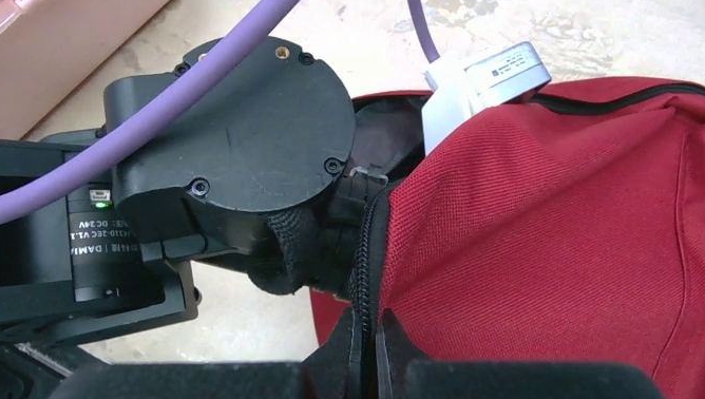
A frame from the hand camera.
Compute the depth of the point at (27, 265) in camera coordinates. (in centimetres)
~15.6 cm
Depth of the point at (154, 134) from the viewer in centimetres?
~11.7 cm
Tell me the distance from the camera to the point at (113, 44). (in centimetres)
~45.4 cm
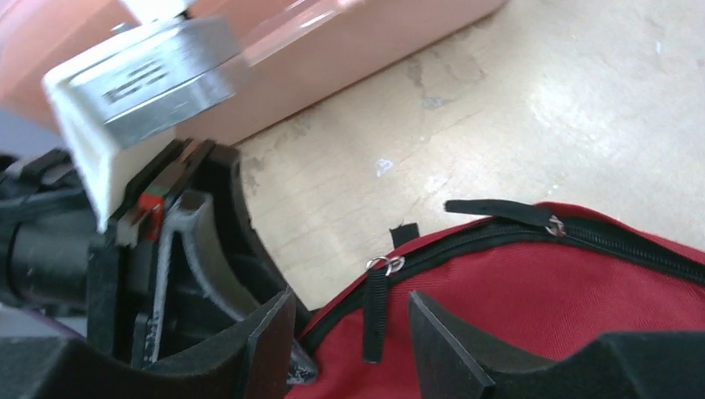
Compute the depth of the point at (466, 135) in camera coordinates. (in centimetres)
~31.2 cm
Depth of the point at (318, 350) from the viewer in centimetres?
~20.2 cm
Tell me the distance from the camera to the point at (185, 4). (in centimetres)
~11.3 cm
